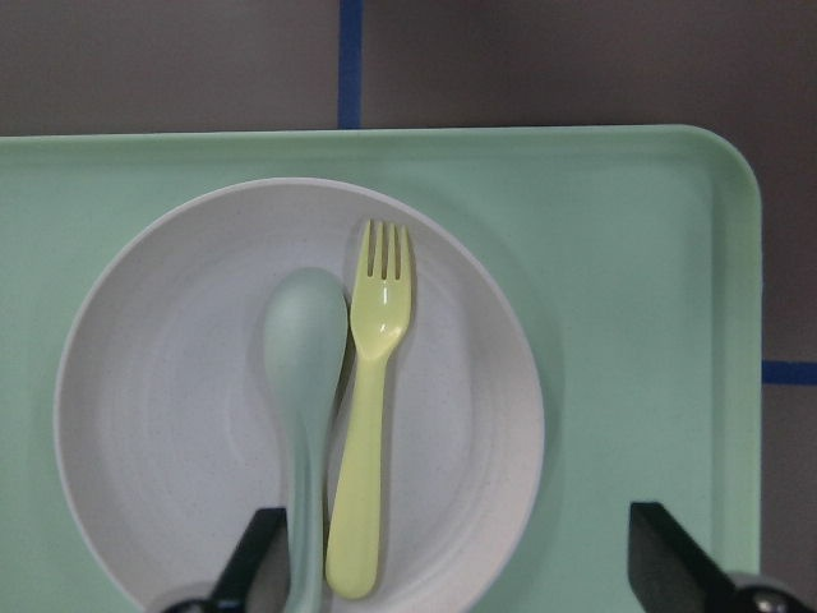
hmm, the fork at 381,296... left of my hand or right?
left
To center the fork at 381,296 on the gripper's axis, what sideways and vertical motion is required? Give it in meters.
left by 0.026 m and up by 0.053 m
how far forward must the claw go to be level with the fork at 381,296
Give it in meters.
~0.098 m
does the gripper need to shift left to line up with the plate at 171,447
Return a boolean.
true
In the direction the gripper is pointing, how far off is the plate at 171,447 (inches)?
~4.0 in
